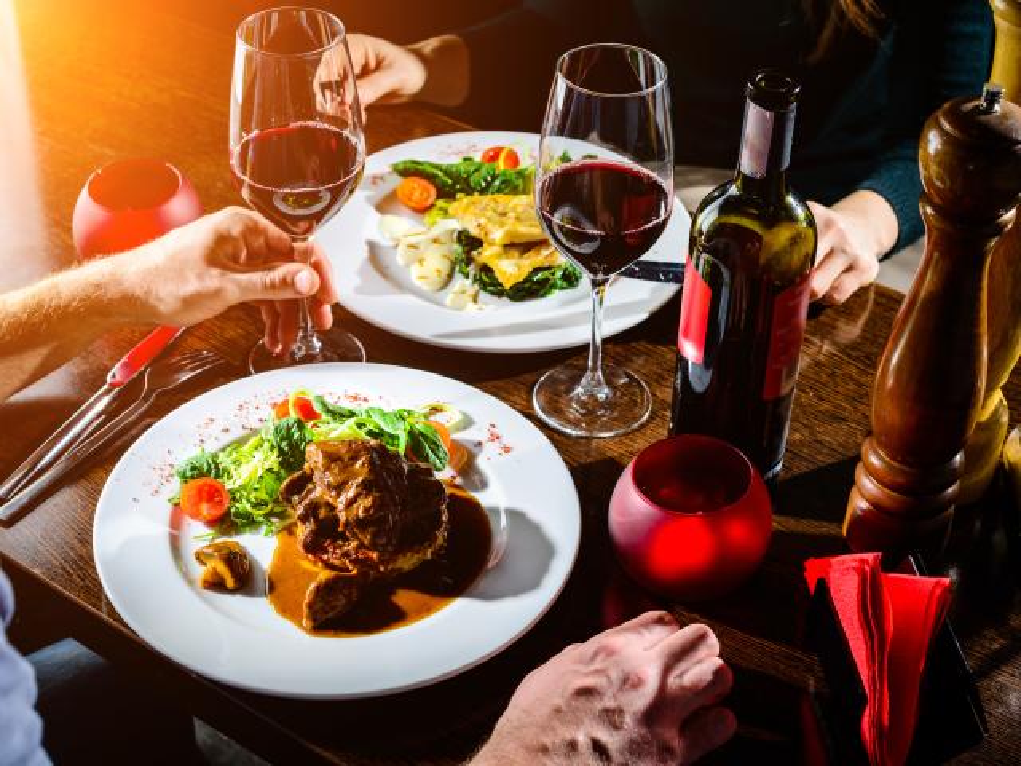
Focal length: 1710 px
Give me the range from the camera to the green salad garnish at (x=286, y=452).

104.3 centimeters.

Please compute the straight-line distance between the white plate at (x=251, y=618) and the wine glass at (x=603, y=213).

32.5 centimeters.

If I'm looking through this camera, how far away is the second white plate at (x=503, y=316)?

118.5 centimeters.

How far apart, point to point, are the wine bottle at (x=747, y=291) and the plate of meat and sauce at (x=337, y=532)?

27.5 centimeters.

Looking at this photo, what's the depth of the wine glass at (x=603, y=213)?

105.2 centimeters.

